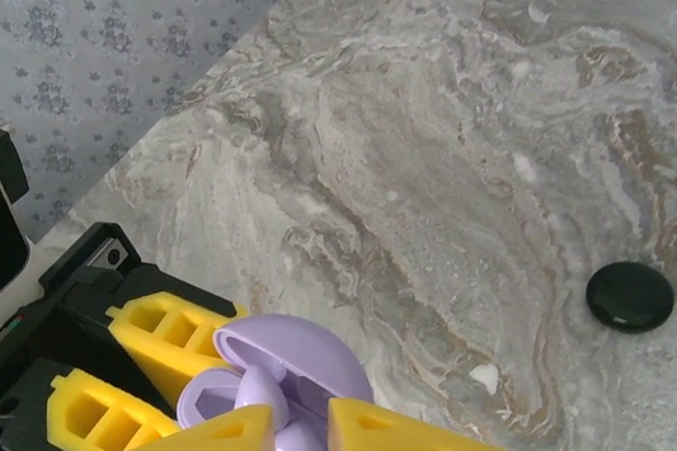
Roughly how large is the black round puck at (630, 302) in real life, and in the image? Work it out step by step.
Physical span ≈ 4.8 cm
Endpoints: (630, 261), (630, 332)
Span in the image = 332 − 261 = 71 px
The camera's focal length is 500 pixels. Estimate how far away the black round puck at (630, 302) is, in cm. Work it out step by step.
Distance from the camera = focal length × physical span ÷ span in the image = 500 × 4.8 ÷ 71 = 33.8 cm
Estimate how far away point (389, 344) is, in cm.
39.6
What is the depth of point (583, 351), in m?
0.336
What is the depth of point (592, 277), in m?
0.341
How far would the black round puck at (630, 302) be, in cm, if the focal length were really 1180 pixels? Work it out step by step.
Distance from the camera = focal length × physical span ÷ span in the image = 1180 × 4.8 ÷ 71 = 79.8 cm
